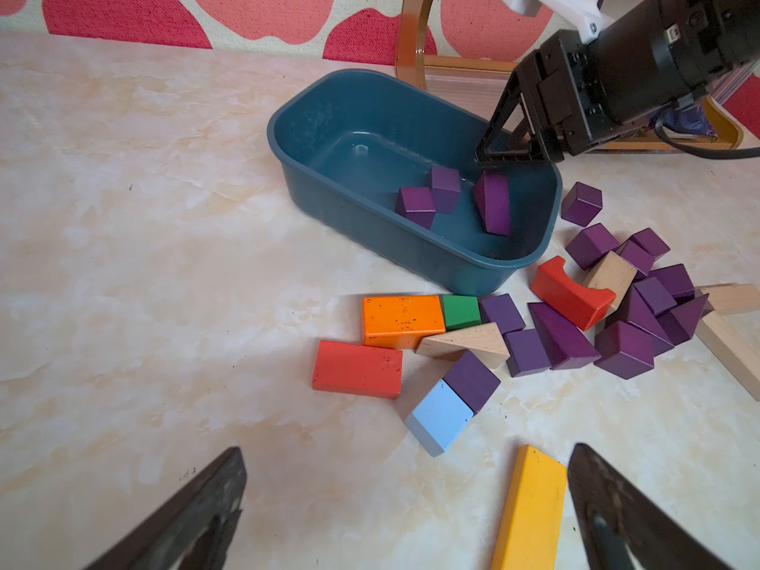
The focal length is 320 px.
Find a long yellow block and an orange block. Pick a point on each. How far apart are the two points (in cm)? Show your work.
Long yellow block: at (533, 511), depth ≈ 19.4 cm
Orange block: at (400, 319), depth ≈ 22.9 cm
Gap across the image ≈ 13.3 cm
Depth gap = 22.9 - 19.4 = 3.5 cm
Straight-line distance = sqrt(gap across the image^2 + depth gap^2) = sqrt(13.3^2 + 3.5^2) = 13.8 cm
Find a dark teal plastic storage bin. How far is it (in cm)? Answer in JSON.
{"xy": [359, 137], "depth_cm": 36.3}
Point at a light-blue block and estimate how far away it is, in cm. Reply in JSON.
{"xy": [438, 418], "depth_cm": 19.8}
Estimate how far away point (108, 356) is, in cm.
21.0
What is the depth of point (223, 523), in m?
0.085
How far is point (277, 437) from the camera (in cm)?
20.3
